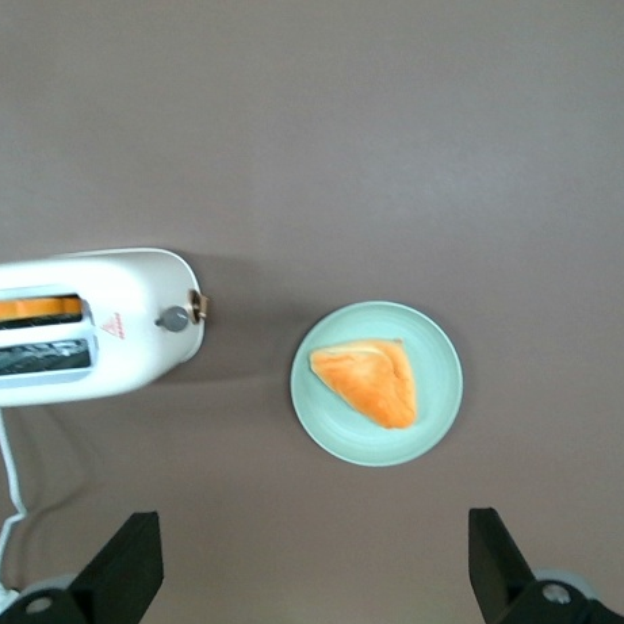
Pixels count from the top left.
How much do I need to move up or down, in my own frame, to center the gripper on the button at (172, 320) (mm)? A rough figure will do.

Up: 18 millimetres.

side-to-side offset of the button at (172, 320) from fingertips
I need it in mm. A rough figure will do.

Left: 156 millimetres.

how far left or right do the fingers have to go to be in line with the toaster at (131, 360)
I need it in mm. A rough figure will do.

Left: 188 millimetres.

